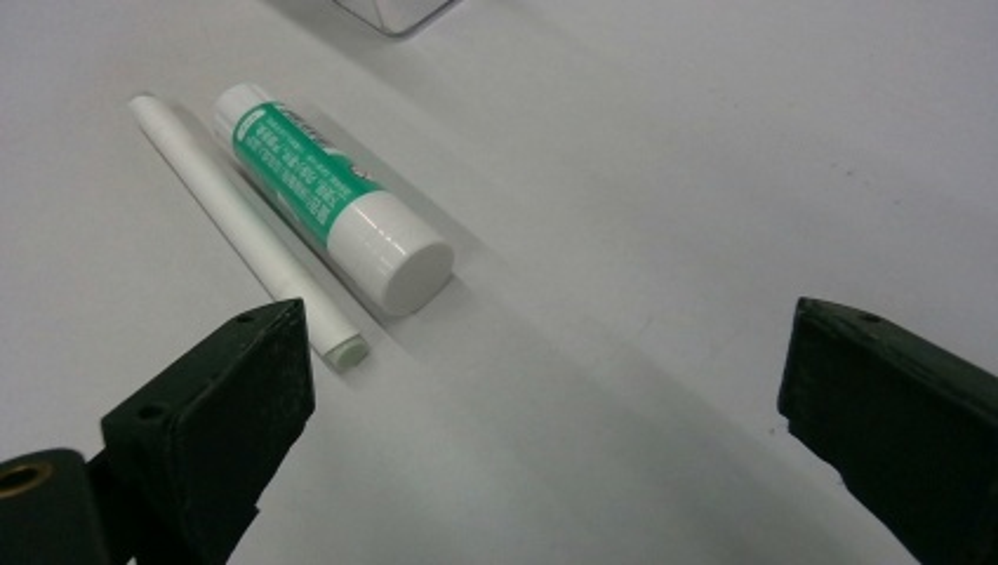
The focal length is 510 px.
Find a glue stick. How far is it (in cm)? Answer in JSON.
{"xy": [389, 253], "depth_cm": 13.3}
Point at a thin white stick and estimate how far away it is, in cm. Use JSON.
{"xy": [337, 342], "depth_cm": 13.7}
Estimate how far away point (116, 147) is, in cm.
19.5
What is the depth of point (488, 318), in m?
0.147
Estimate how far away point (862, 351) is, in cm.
6.9
